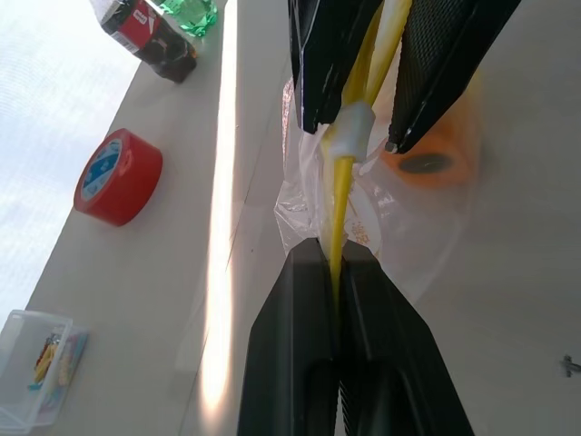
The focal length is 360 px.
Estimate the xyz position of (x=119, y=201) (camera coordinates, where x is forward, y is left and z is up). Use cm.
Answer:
(43.7, 21.2, 2.6)

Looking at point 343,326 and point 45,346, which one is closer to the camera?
point 343,326

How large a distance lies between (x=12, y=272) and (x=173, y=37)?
19.66 inches

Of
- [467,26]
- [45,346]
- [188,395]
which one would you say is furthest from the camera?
[45,346]

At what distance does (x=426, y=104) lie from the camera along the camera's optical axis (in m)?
0.074

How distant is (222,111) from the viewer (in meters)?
0.425

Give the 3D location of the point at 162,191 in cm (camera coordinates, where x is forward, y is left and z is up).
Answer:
(44.2, 15.9, 3.8)

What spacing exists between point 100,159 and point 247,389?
49.1 centimetres

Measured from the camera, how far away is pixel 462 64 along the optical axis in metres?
0.071

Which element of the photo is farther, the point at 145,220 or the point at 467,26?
the point at 145,220

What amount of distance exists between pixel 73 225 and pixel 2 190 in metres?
0.162

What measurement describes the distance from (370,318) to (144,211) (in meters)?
0.437

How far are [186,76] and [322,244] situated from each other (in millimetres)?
538

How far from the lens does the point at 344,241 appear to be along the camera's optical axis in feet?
0.261

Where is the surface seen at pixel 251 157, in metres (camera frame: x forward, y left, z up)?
(0.350, 0.039, 0.063)

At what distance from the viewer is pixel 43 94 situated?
2.131 ft

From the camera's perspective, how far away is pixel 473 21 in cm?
6.6

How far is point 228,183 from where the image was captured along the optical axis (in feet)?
1.172

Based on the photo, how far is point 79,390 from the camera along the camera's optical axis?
36.5cm

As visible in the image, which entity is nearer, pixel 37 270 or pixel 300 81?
pixel 300 81

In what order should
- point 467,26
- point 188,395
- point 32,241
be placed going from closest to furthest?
point 467,26
point 188,395
point 32,241

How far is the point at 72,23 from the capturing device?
66.6 centimetres

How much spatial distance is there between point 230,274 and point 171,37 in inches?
14.60
